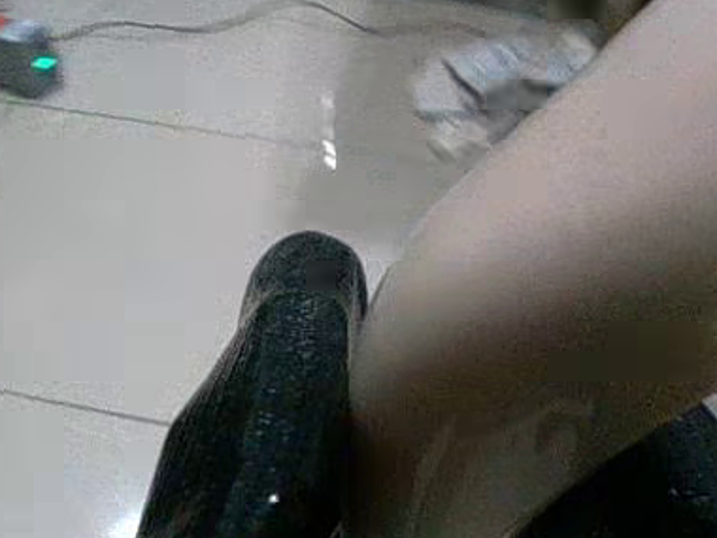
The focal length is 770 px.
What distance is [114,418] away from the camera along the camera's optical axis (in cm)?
82.9

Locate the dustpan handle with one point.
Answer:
(670, 250)

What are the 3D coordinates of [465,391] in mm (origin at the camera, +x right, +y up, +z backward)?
(8, -9, -59)

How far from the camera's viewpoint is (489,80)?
1149 millimetres

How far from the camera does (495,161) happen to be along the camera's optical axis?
6.0 centimetres

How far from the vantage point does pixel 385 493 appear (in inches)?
2.62

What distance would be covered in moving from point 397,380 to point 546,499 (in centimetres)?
1.6

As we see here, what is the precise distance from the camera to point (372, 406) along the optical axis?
64mm

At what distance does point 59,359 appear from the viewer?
0.87m

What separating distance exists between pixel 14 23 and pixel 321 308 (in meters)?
1.29

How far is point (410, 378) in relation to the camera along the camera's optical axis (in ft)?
0.20

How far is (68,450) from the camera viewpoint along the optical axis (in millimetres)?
804

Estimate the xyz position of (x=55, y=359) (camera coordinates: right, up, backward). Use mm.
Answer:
(-342, -102, -874)

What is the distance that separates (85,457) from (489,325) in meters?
0.82
